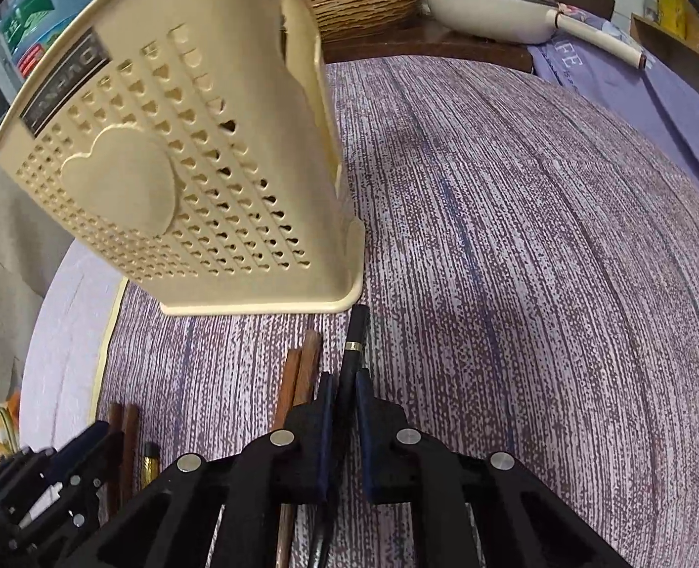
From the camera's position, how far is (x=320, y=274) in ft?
0.418

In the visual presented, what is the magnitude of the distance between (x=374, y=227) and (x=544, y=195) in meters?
0.118

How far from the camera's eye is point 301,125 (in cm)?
7.4

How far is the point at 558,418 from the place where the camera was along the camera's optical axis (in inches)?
3.89

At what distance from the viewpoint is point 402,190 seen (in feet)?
0.615

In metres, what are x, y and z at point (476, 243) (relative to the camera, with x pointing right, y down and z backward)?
(0.069, -0.023, -0.155)

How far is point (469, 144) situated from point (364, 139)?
0.277 ft

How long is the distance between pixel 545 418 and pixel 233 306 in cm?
16.5

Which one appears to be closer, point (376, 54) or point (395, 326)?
point (395, 326)

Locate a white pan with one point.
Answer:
(489, 13)

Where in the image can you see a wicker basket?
(366, 4)

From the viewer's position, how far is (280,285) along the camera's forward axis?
0.450 feet

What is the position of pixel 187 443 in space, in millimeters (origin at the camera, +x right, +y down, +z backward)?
(-84, 81, -124)

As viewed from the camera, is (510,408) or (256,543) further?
(510,408)

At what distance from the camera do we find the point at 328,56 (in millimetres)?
472

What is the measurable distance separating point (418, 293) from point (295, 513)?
0.117 metres

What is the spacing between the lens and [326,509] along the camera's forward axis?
97 millimetres

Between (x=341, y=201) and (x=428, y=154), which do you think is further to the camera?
(x=428, y=154)

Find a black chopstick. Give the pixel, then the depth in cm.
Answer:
(357, 329), 13.6 cm

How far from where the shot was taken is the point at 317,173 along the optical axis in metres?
0.091
